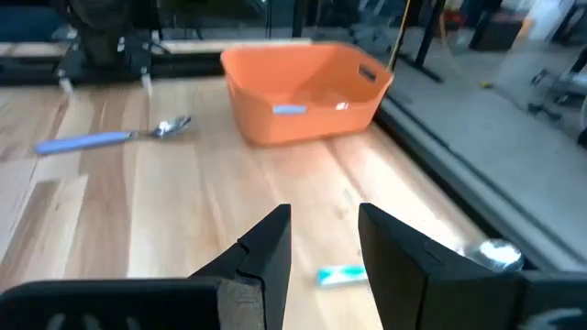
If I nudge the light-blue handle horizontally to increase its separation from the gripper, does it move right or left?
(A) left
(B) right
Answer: A
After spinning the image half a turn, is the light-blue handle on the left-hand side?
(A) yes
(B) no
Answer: B
